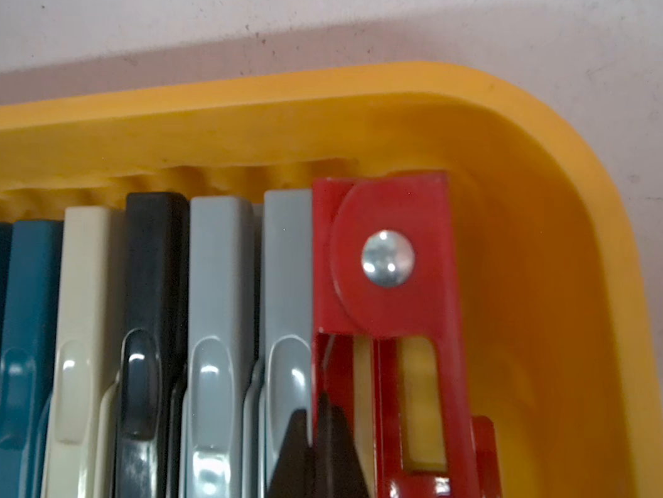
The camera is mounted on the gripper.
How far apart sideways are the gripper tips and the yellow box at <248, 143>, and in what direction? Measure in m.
left: 0.033 meters
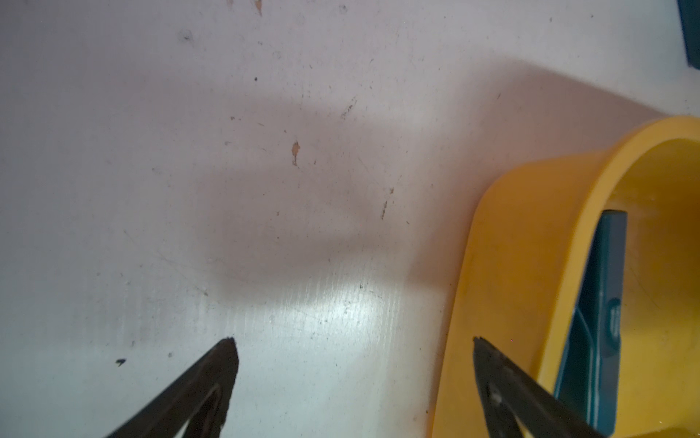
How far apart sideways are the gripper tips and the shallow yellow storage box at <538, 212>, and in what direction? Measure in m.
right: 0.075 meters
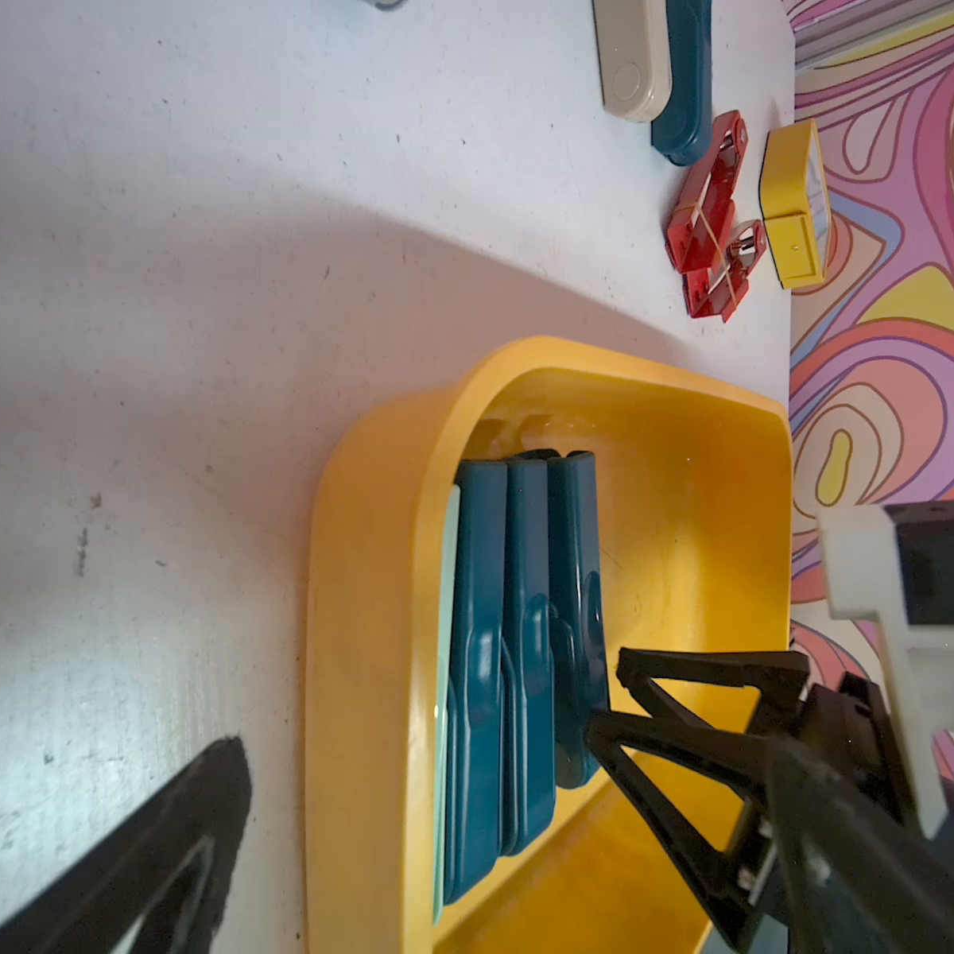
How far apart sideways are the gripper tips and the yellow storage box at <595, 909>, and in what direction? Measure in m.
right: 0.045 meters
